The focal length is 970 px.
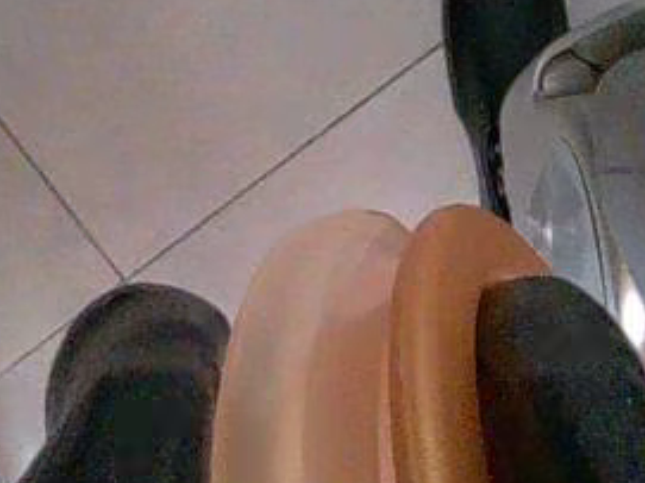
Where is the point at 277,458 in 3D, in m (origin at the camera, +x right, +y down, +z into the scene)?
(-0.004, 0.017, 0.073)

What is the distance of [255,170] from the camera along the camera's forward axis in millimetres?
593

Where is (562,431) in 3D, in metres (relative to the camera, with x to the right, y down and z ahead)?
(0.017, 0.014, 0.068)

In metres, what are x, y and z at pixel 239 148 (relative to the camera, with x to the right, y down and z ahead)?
(-0.052, -0.056, 0.591)

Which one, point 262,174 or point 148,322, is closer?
point 148,322

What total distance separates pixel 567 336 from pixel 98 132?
54.8 centimetres

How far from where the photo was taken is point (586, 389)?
0.071m

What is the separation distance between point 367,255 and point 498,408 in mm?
31

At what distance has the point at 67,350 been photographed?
3.40 inches

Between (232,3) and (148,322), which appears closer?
(148,322)

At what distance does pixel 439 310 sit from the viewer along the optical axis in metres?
0.086

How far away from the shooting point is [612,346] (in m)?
0.077

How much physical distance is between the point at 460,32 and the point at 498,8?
25 mm

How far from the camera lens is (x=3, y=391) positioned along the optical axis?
63.1 centimetres

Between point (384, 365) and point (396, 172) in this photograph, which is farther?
point (396, 172)

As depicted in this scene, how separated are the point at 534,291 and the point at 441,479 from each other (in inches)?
0.84

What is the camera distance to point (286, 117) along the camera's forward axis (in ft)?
1.924

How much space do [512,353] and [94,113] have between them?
1.797 feet

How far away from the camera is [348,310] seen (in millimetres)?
92

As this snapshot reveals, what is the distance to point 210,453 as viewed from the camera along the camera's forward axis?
0.072 meters
